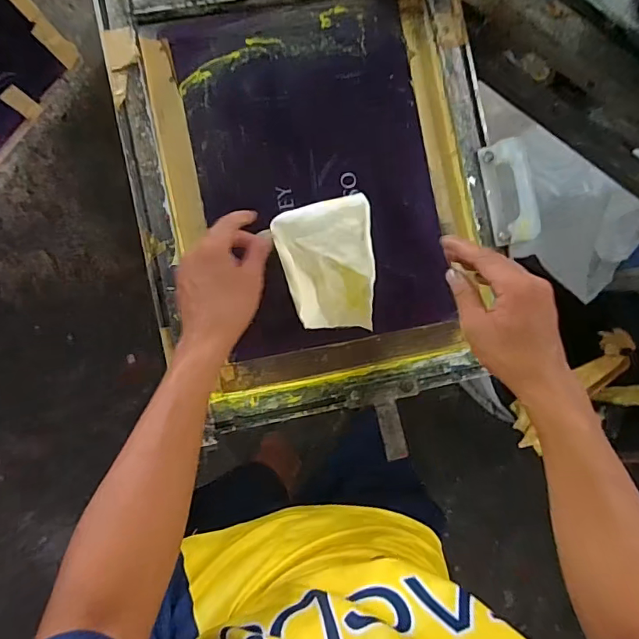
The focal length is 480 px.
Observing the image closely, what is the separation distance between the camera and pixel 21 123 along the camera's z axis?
3.945 ft

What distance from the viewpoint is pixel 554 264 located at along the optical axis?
2.742 ft

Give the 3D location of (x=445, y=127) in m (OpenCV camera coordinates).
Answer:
(0.156, -0.238, 0.580)

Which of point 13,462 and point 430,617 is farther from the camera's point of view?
point 13,462

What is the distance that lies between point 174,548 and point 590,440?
0.327 meters

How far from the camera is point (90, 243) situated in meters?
1.299

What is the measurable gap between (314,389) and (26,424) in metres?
1.082

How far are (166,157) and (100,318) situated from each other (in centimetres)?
87.2

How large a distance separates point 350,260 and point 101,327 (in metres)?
1.003

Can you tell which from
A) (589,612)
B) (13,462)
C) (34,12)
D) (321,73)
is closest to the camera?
(589,612)

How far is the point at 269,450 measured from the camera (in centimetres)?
126.4

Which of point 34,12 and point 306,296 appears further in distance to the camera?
point 34,12

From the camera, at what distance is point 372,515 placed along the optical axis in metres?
0.609

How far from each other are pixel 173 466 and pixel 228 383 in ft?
0.675

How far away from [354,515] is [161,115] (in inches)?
21.28

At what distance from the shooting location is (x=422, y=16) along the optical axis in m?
0.575

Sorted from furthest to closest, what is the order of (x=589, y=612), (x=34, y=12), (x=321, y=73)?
(x=34, y=12)
(x=321, y=73)
(x=589, y=612)

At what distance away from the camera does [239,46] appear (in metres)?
0.567

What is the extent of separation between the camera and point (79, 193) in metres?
1.287

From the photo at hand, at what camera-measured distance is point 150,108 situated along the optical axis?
0.547 m

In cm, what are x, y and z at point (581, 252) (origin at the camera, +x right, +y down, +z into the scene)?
(43.3, -11.2, 78.2)

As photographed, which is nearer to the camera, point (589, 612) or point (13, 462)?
point (589, 612)

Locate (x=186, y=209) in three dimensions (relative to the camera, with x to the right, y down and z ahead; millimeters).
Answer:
(-158, -132, 565)
